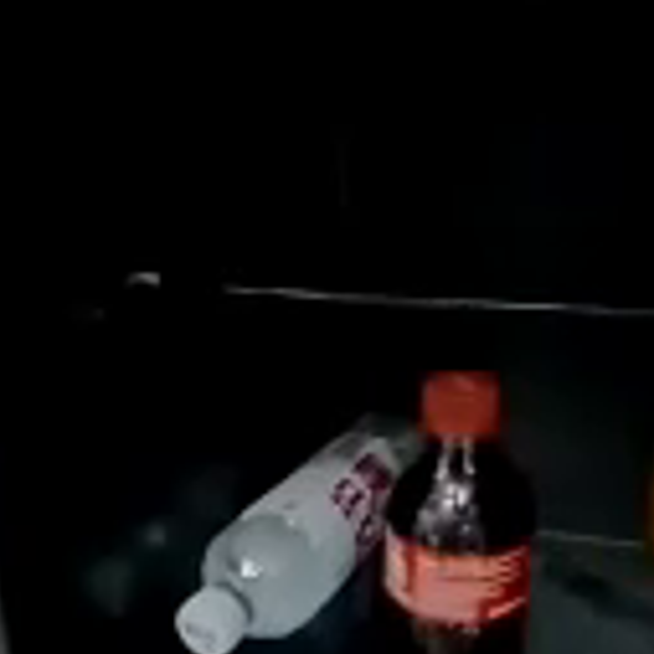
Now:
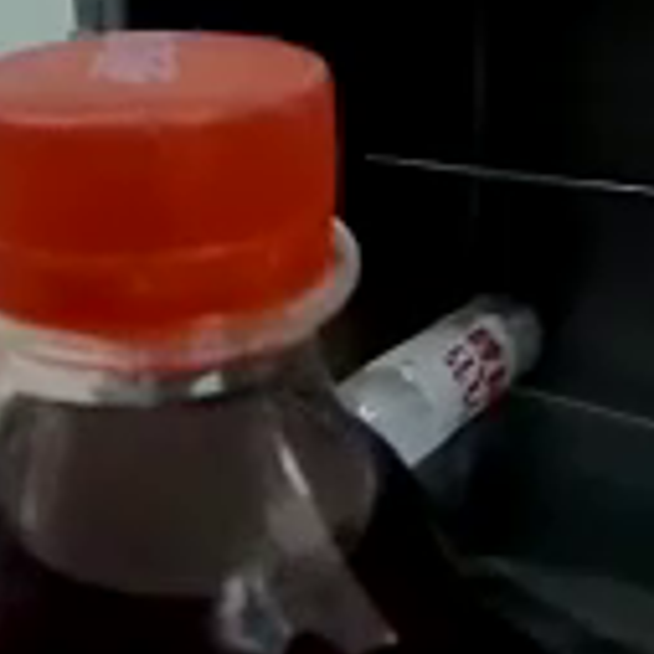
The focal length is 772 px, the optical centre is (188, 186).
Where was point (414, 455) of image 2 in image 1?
[307, 609]
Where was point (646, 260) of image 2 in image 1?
[536, 366]
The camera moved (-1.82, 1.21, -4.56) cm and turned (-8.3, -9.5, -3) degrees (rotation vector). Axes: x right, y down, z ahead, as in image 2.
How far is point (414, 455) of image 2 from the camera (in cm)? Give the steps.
In image 1: (307, 609)
Lens distortion: too large to triangulate
Depth by eye ≈ 41.6 cm
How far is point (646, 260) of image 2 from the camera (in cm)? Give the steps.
In image 1: (536, 366)
Lens distortion: too large to triangulate
Depth by eye ≈ 45.8 cm
